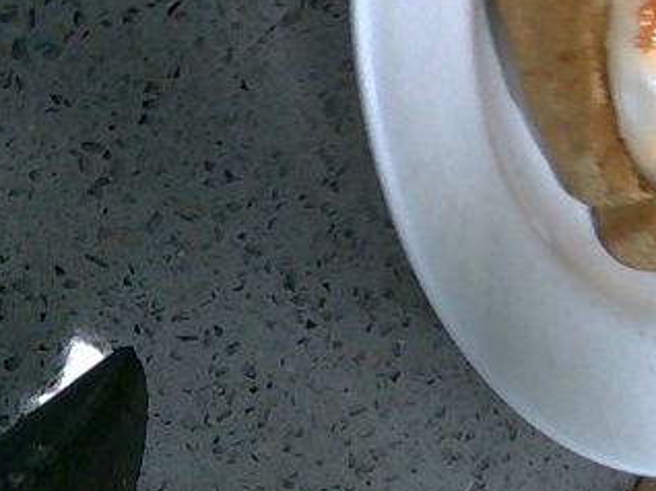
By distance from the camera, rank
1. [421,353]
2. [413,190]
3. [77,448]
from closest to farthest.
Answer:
[77,448]
[413,190]
[421,353]

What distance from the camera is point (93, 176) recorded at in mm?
134

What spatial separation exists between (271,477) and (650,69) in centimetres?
10.1

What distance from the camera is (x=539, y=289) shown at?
0.500 feet

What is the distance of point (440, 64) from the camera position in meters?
0.13

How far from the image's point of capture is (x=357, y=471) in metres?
0.17

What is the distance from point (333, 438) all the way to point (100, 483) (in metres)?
0.08

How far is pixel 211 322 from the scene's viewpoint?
0.15 meters

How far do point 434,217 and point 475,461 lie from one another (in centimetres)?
7.3

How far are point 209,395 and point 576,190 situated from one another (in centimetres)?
8.3

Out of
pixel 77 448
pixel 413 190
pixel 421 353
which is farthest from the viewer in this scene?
pixel 421 353

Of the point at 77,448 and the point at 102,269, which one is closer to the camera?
the point at 77,448

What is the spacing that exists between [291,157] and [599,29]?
5.7 cm

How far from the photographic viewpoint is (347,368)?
0.16 m

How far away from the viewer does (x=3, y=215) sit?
12.9 cm

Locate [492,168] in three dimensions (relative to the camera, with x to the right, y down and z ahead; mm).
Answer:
(29, -14, 143)

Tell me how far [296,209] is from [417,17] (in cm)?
4.2

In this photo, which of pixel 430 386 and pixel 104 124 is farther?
pixel 430 386

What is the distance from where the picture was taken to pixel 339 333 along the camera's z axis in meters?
0.16

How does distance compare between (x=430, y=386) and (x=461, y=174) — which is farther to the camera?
(x=430, y=386)

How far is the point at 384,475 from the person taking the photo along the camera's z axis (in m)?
0.17

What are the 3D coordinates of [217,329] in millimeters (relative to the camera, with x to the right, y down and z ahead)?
(-19, 15, 148)

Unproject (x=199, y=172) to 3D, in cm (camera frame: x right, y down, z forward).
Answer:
(-2.1, -1.2, 14.2)
